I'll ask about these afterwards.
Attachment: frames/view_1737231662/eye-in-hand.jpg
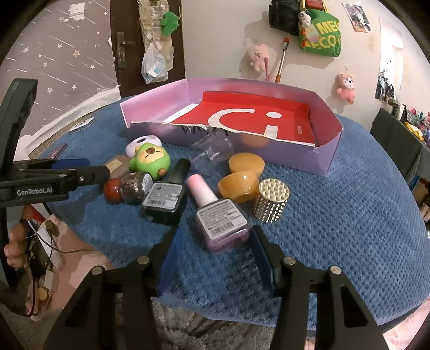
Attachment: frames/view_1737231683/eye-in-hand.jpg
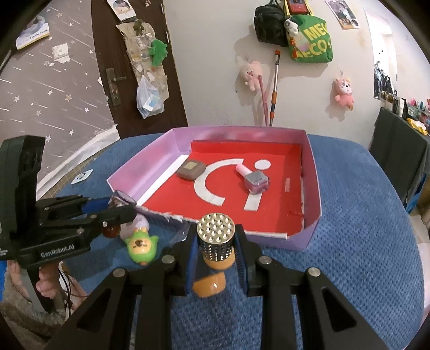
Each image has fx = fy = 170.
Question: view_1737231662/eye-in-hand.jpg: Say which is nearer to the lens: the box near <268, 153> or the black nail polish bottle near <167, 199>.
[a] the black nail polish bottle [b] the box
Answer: a

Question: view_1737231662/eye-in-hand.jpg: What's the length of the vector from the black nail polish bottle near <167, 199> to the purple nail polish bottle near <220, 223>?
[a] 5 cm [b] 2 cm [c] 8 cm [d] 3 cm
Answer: a

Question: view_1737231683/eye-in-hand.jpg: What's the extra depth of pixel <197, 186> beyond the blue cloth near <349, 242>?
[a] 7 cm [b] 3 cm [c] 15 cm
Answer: c

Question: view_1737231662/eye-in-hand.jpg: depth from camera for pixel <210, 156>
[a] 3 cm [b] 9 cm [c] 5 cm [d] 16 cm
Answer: d

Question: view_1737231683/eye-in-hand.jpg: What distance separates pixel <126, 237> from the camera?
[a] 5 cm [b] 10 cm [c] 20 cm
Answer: c

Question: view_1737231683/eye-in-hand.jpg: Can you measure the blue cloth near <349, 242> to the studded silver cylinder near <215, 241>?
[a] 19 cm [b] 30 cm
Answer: a

